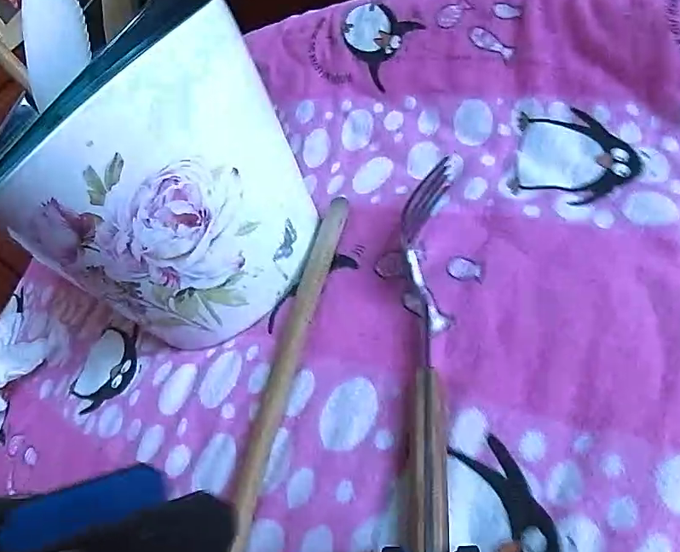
Depth estimate for point (57, 255), please.
Answer:
Around 16.4 cm.
What depth does the camera see point (565, 155) at?
Answer:
Around 18.8 cm.
How far does the camera sit from point (151, 209)?
Answer:
Around 15.9 cm.
